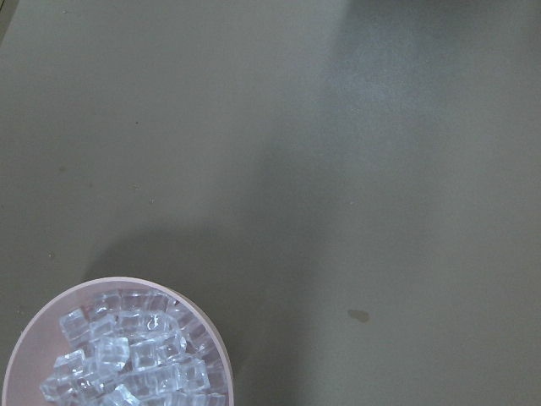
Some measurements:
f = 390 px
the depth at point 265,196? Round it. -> Point 265,196 sits about 17 in away.
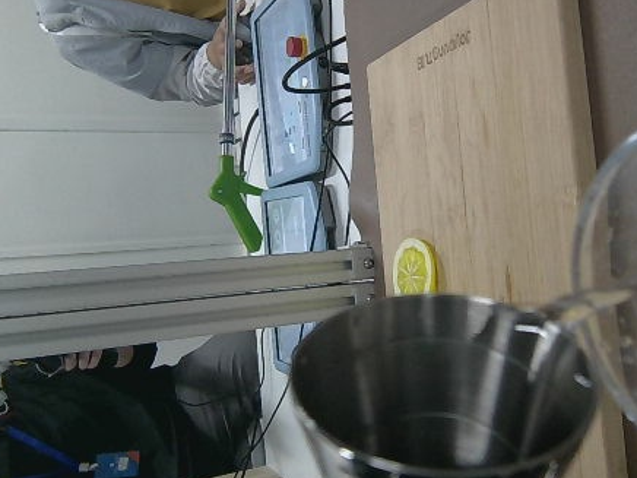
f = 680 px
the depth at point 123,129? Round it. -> Point 123,129 sits about 97 in away.
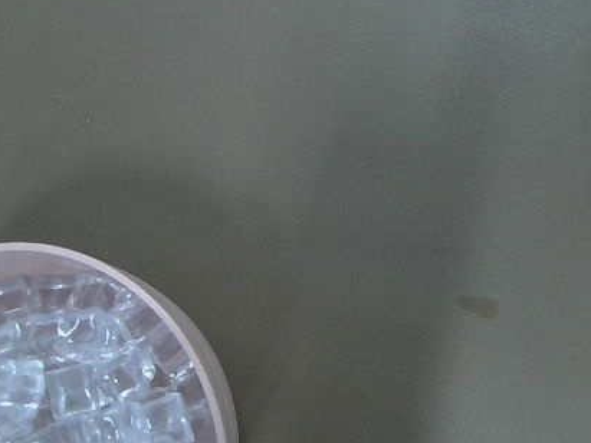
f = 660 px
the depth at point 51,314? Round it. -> Point 51,314 sits about 14 in away.
